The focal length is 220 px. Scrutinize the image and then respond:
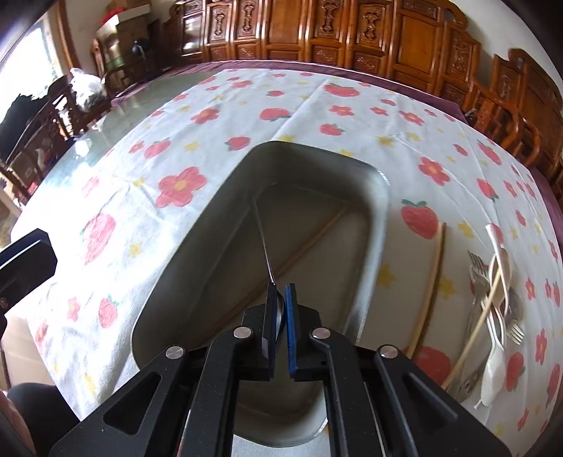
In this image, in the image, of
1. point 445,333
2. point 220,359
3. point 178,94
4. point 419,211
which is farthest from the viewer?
point 178,94

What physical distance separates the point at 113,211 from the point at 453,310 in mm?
404

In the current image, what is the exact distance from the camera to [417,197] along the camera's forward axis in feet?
0.702

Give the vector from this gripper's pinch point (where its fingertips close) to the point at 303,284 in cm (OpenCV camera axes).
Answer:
(1.7, 0.1, 4.1)

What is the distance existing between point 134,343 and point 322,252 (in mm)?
160

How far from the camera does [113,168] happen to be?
277 mm

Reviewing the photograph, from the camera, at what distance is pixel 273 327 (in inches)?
3.37

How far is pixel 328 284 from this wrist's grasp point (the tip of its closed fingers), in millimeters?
55

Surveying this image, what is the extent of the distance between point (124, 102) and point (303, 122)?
68.8 cm

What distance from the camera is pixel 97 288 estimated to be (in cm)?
16.9

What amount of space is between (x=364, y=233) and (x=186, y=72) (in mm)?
1401

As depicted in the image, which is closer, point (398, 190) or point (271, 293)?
point (271, 293)

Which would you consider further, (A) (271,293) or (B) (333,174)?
(B) (333,174)

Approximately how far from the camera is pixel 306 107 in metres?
0.325

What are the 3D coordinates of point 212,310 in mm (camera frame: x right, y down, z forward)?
(-54, 59, 160)

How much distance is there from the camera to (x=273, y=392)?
5.02 inches

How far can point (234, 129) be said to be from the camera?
11.58 inches

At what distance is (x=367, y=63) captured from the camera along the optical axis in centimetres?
76.4

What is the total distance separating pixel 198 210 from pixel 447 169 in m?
0.347

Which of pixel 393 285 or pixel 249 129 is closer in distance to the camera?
pixel 393 285

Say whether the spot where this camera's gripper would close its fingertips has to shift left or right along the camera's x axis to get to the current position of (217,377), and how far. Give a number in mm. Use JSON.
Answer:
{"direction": "left", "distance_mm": 21}

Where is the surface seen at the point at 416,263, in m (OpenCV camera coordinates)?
(0.127, 0.024, 0.174)

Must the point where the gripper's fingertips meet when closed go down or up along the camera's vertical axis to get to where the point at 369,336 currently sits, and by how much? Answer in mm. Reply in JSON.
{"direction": "down", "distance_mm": 40}

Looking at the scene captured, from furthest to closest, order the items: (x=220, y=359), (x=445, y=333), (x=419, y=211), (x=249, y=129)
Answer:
(x=249, y=129)
(x=419, y=211)
(x=445, y=333)
(x=220, y=359)

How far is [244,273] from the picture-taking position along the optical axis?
0.176 m

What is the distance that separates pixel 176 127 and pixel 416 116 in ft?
1.534

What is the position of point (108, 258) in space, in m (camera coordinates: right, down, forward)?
(-0.193, 0.024, 0.187)
